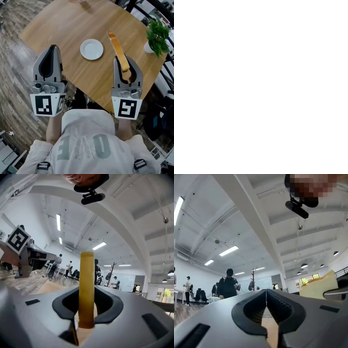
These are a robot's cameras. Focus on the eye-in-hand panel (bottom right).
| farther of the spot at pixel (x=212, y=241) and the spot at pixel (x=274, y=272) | the spot at pixel (x=274, y=272) |
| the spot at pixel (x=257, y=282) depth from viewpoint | 18.5 ft |
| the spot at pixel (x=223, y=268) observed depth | 19.3 ft |
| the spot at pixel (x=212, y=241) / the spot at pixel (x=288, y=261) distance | 19.8 ft |
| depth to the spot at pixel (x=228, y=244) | 11.0 ft |
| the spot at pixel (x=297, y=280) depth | 17.7 ft |
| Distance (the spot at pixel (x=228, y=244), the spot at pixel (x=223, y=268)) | 12.1 ft |
